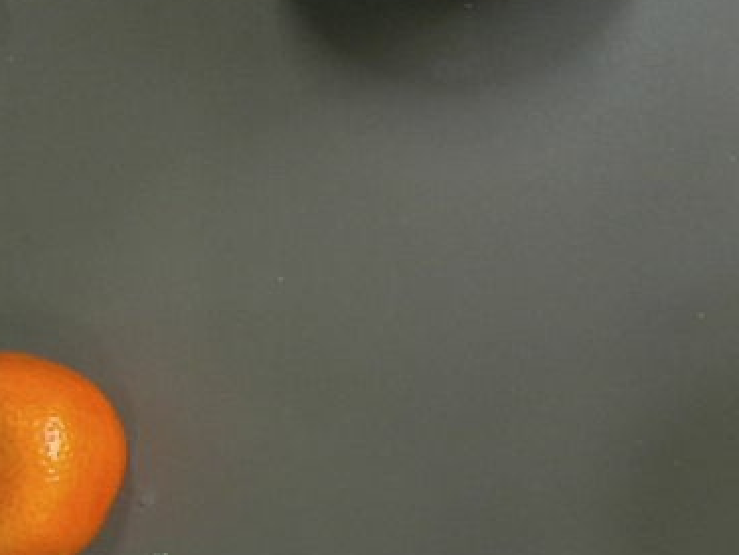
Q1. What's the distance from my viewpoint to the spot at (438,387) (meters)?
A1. The camera is 0.326 meters from the spot at (438,387).

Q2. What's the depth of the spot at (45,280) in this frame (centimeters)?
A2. 35.3 centimeters or so.

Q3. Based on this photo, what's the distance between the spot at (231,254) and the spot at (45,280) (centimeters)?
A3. roughly 6.8 centimeters

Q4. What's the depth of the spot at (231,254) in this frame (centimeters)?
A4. Around 34.5 centimeters.

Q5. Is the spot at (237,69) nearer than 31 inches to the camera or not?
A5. yes

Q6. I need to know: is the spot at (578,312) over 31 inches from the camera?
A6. no

